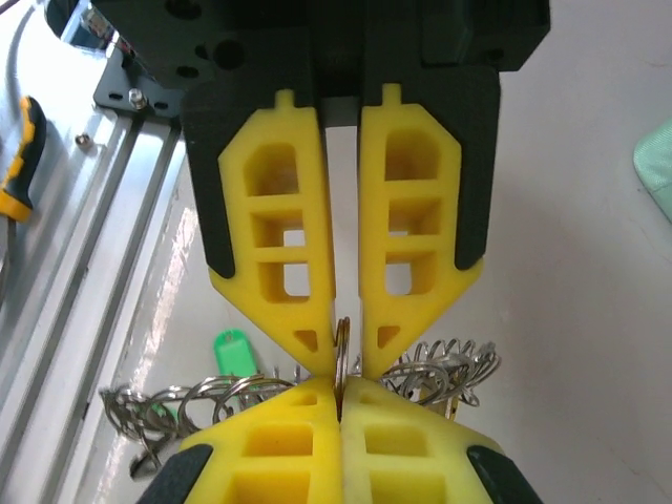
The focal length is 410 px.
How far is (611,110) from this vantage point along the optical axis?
0.373 m

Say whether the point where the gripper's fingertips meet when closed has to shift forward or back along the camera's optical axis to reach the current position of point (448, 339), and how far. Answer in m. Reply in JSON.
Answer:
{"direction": "forward", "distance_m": 0.194}

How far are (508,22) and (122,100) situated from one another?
30.4 centimetres

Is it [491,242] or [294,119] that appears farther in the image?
[491,242]

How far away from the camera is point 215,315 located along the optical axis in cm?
27.6

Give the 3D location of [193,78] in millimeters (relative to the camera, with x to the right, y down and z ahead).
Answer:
(-34, -42, 99)

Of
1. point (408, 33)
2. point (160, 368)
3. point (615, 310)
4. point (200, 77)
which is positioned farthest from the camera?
point (615, 310)

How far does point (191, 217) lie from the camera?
0.297 m

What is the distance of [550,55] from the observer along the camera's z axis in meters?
0.387

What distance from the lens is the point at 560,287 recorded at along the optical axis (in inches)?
12.23

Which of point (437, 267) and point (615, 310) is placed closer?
point (437, 267)

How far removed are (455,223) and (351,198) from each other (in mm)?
232

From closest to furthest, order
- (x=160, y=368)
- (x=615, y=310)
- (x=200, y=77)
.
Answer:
(x=200, y=77) < (x=160, y=368) < (x=615, y=310)

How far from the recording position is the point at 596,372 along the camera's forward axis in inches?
11.51

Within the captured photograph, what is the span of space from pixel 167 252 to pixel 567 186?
0.320 metres

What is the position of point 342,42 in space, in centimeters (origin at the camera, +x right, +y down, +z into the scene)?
(0.2, -4.5, 8.8)

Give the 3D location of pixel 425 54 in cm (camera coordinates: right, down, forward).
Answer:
(1.7, -3.7, 7.7)

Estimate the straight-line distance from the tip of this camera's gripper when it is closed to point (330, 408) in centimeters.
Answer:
2.0

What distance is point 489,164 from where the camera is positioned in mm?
82

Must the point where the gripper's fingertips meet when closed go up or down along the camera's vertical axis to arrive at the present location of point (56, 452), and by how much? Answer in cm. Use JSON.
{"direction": "down", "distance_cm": 8.5}

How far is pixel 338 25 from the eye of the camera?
8.3cm

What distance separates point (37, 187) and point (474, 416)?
1.122ft

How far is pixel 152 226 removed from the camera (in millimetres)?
292

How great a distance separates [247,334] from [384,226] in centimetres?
20.9

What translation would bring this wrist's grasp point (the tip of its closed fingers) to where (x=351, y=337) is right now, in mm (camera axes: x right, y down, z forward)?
(10, 24, 183)

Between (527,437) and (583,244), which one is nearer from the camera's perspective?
(527,437)
